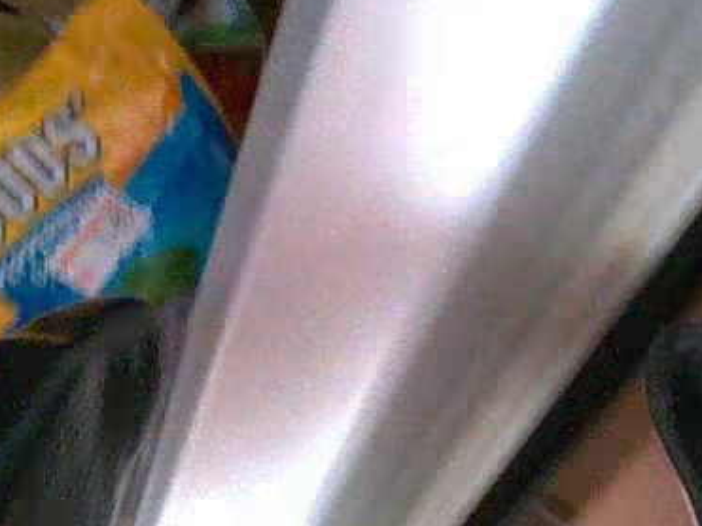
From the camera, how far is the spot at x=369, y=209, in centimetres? 10.1 centimetres.
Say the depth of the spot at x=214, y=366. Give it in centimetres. 11.7 centimetres.
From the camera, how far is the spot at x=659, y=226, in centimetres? 10.9 centimetres.
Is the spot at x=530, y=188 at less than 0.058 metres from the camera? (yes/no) No.
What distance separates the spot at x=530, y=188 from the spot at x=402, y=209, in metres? 0.019 metres.
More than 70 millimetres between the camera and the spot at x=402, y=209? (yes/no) Yes.
